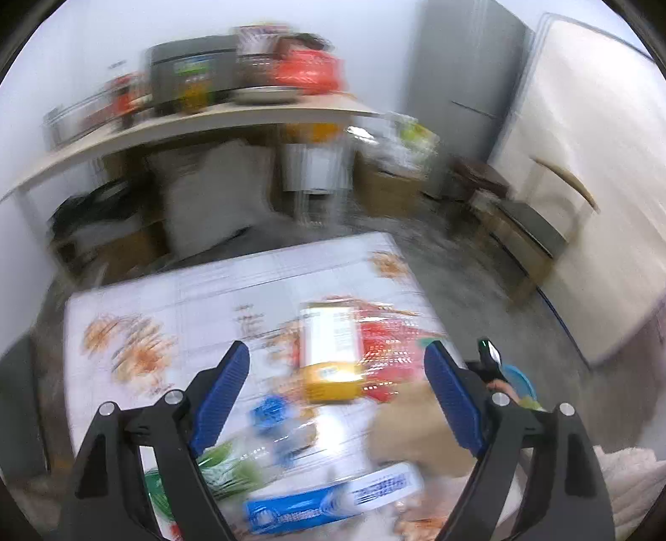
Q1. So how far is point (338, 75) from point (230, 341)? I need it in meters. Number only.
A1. 0.87

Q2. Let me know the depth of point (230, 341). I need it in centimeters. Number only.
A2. 37

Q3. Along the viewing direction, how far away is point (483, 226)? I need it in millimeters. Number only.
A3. 1186

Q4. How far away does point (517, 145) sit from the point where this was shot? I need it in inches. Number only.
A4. 48

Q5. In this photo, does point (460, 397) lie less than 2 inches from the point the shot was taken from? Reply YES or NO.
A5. NO.

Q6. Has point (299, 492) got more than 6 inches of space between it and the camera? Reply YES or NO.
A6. YES.

